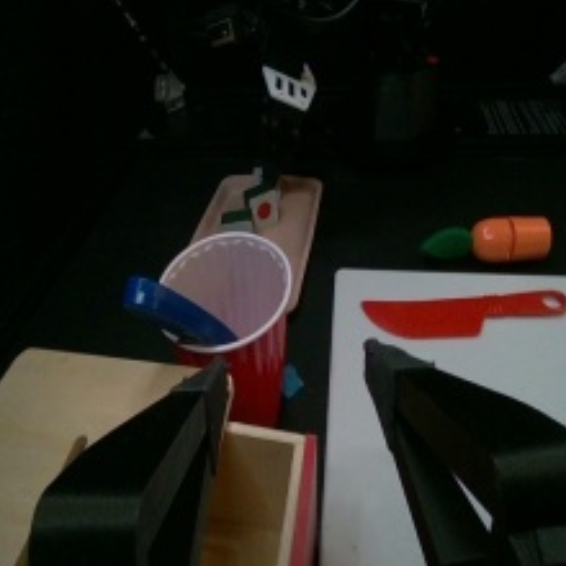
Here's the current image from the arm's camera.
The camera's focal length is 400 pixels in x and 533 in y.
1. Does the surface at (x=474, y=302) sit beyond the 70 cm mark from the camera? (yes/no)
No.
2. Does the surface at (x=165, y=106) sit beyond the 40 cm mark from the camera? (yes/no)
Yes.
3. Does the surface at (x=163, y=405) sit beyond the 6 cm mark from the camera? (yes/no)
Yes.
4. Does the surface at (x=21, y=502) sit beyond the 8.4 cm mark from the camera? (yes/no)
Yes.
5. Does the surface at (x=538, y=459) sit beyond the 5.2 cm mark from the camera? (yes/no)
Yes.
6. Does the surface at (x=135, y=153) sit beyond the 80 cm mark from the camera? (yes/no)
No.
